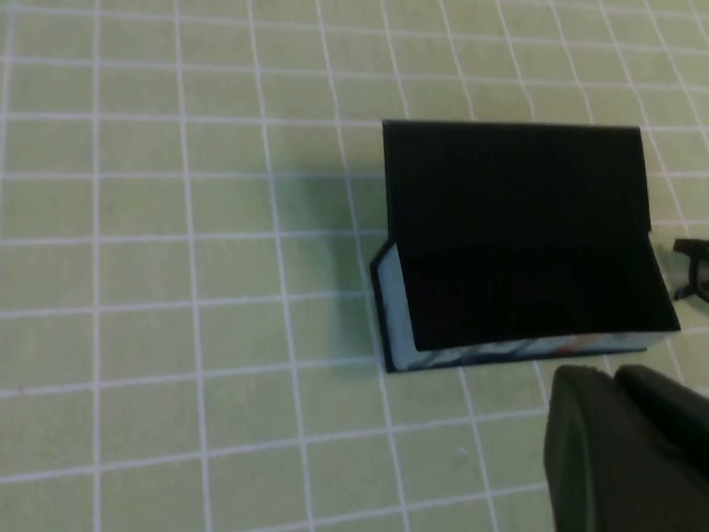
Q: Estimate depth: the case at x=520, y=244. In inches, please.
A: 14.7in
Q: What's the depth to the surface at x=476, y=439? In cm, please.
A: 36.2cm
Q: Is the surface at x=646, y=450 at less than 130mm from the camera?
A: Yes
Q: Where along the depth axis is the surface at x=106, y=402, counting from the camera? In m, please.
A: 0.321m
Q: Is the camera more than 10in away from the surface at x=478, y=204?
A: Yes
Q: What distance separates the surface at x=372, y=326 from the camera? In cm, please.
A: 37.3cm
